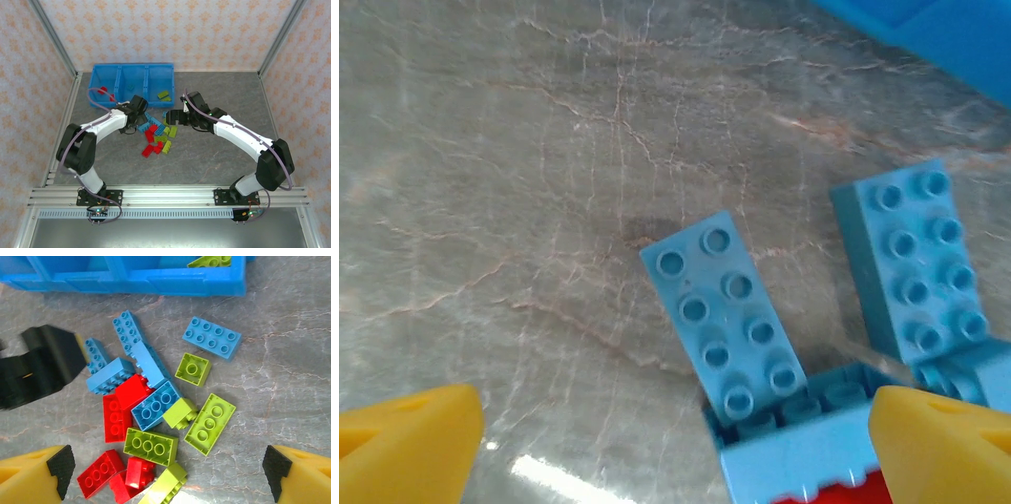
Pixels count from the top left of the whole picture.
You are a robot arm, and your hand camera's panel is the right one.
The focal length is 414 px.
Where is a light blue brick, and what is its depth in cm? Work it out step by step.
Pixel: (723, 320)
Edge pixels: (682, 230), (768, 408)
Size in the image = √((768 - 682)² + (408 - 230)²) = 198 px
Physical size ≈ 6.4 cm
Distance from the camera = focal length × physical size / size in the image = 414 × 6.4 / 198 = 13.4 cm
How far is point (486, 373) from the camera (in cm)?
14.6
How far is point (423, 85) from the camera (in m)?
0.14
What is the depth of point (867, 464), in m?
0.12
